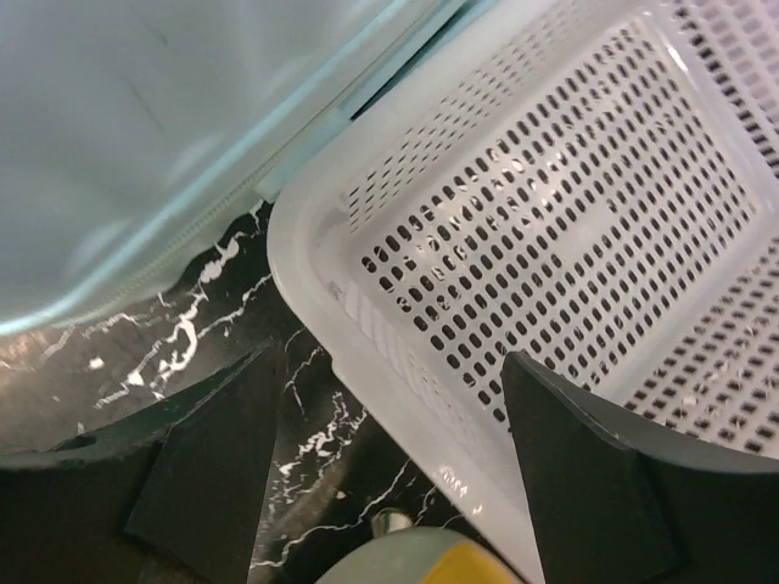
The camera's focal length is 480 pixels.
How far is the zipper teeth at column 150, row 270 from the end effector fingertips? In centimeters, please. 8.3 centimetres
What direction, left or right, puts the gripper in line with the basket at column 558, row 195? Right
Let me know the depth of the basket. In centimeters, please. 31.4 centimetres
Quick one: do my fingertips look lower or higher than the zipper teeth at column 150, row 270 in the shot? Lower
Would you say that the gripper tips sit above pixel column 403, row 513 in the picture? Yes
